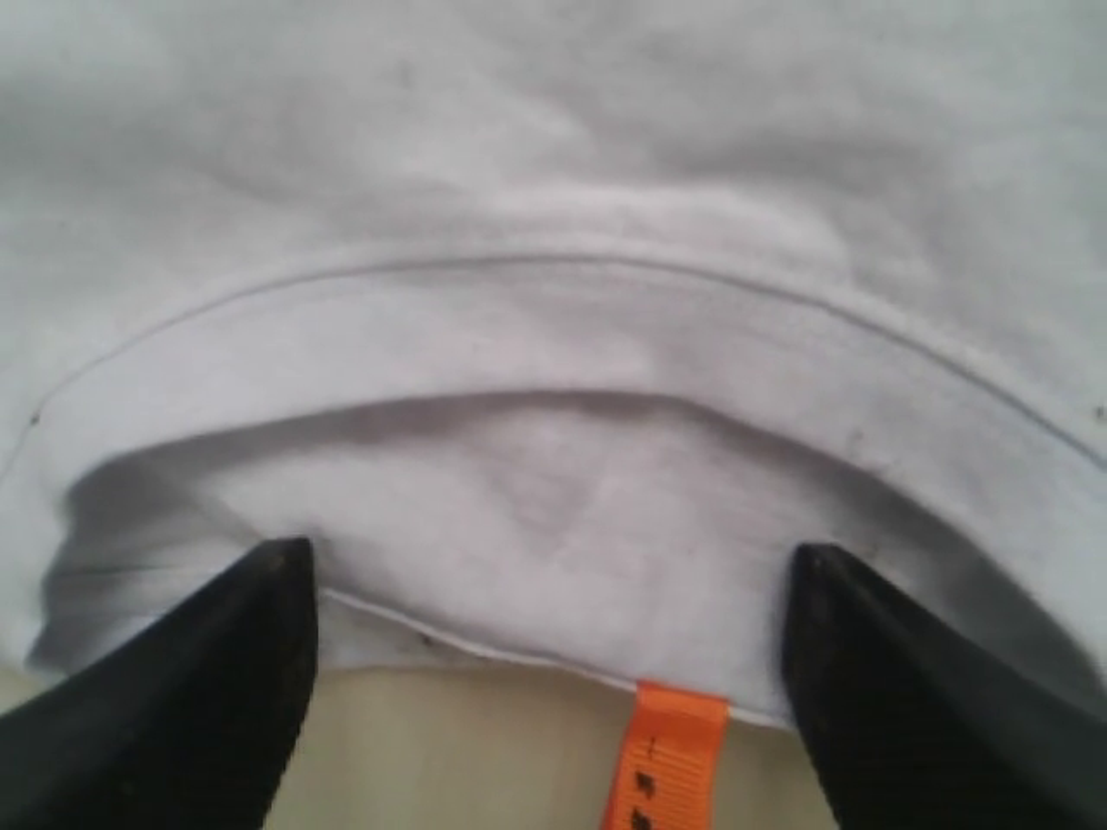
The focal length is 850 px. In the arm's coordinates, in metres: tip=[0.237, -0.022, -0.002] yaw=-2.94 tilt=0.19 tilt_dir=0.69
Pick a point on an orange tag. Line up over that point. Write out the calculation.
Orange tag: at (666, 761)
Where the gripper would land: (561, 603)
Gap right in the image ≈ 0.015 m
Gap up in the image ≈ -0.014 m
Image right, in the arm's axes = (cos(yaw), sin(yaw)) = (cos(-2.94), sin(-2.94)) = (-0.980, -0.200)
Image up, in the arm's axes = (-sin(yaw), cos(yaw)) = (0.200, -0.980)
Move = gap right × image right + gap up × image up = 0.015 × (-0.980, -0.200) + (-0.014) × (0.200, -0.980) = (-0.018, 0.011) m
Goal = tip + move = (0.237, -0.022) + (-0.018, 0.011) = (0.219, -0.011) m
Length of the move = √((-0.018)² + 0.011²) = 0.021 m
Lined up before moving (within 0.02 m)? 0.021 ≥ 0.02, so no
